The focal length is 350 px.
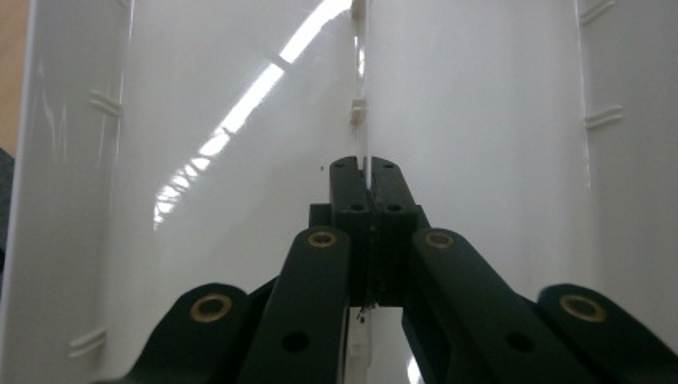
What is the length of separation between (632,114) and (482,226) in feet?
0.280

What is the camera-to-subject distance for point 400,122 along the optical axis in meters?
0.175

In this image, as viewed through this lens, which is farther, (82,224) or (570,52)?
(570,52)

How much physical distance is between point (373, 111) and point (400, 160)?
28mm

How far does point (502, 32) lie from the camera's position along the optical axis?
7.12 inches

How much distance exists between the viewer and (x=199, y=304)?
60mm

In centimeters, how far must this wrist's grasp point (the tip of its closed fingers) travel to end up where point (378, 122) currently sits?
7.4

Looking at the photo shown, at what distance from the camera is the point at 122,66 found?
0.551 ft

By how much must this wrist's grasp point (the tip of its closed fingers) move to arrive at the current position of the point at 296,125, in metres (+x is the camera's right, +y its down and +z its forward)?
(-0.026, -0.028, 0.064)

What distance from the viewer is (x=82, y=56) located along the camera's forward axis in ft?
0.457

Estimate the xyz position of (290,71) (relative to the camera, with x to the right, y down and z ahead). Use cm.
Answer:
(-2.4, -6.0, 17.3)

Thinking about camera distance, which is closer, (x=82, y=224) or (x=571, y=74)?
(x=82, y=224)

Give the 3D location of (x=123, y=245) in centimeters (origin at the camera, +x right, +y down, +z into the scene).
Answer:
(-10.2, 2.5, 16.4)

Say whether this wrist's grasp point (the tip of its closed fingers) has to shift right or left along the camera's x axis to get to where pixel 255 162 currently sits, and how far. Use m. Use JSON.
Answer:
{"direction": "left", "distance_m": 0.046}

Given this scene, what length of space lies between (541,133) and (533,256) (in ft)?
0.209

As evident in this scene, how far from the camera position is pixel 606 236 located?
0.172 metres

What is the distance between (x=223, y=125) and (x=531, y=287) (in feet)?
0.569

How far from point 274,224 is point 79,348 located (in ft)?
0.311

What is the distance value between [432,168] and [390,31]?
0.241 feet

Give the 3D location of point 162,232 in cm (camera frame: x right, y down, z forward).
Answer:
(-8.5, 1.9, 16.5)

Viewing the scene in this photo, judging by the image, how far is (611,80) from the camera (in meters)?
0.170

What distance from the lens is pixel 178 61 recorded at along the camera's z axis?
17.0 cm

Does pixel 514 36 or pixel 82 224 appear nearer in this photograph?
pixel 82 224

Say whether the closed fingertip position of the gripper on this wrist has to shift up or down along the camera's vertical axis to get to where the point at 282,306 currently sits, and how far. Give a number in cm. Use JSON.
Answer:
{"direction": "down", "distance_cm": 2.4}

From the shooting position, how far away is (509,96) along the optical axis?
179 millimetres
